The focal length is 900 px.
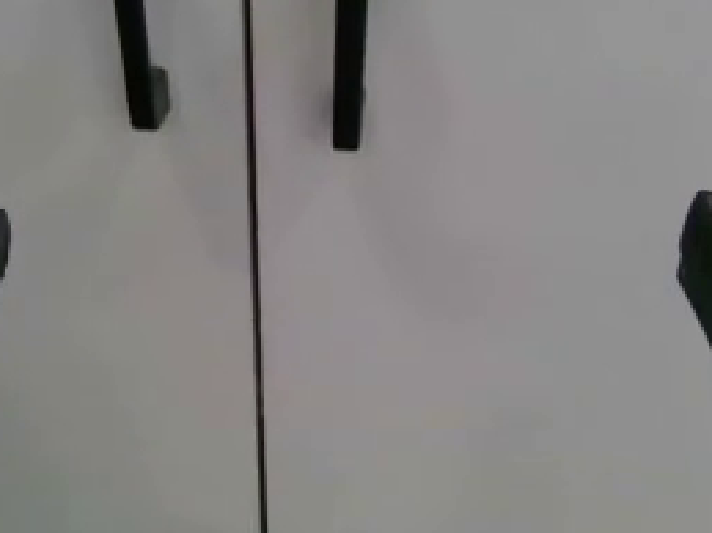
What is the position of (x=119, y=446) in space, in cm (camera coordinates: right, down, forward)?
(-13.4, 10.2, 49.6)

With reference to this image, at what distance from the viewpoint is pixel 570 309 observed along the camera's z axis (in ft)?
1.381

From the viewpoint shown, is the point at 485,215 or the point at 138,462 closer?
the point at 485,215

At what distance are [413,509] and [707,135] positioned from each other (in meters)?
0.269

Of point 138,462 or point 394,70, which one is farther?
point 138,462

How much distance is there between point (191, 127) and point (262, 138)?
30 mm

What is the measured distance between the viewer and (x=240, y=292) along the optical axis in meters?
0.421

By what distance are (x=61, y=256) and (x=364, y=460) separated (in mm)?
198

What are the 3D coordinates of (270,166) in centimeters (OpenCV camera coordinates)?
(-3.7, -4.2, 37.7)

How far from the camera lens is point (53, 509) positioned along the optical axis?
21.16 inches

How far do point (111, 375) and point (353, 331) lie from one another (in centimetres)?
13.1

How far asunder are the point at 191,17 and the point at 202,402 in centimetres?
21.5

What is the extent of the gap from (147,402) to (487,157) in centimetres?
22.7

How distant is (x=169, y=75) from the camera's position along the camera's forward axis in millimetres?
351

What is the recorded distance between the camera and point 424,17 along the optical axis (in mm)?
334

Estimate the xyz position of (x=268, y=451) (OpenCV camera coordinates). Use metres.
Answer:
(-0.050, 0.103, 0.494)

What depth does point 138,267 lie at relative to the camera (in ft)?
1.358

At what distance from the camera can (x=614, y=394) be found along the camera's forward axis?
1.491ft

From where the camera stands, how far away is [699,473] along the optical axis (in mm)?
488

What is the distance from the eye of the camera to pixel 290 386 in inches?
18.13
